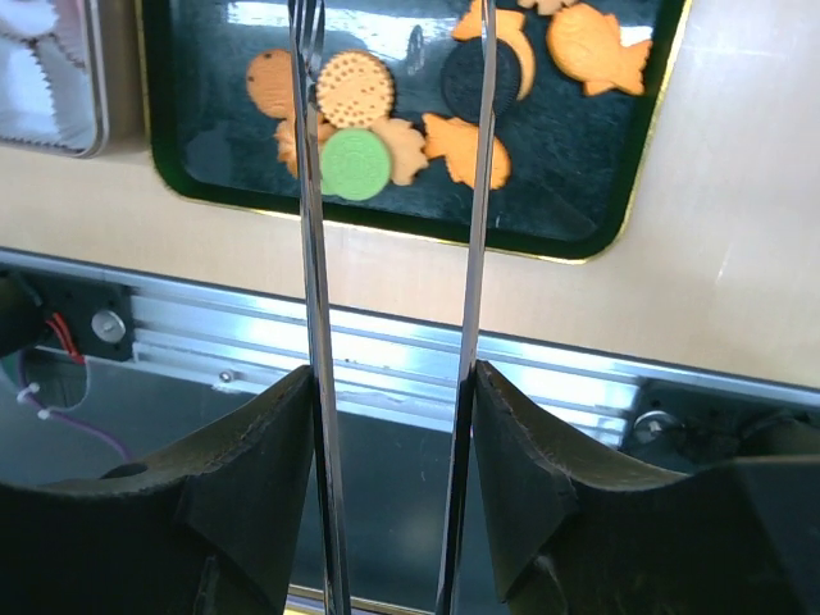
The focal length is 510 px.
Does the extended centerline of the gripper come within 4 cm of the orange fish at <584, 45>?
No
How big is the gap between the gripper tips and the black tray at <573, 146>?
About 21.9 cm straight-line.
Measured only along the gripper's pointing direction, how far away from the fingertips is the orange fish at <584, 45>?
Around 20.0 cm to go.
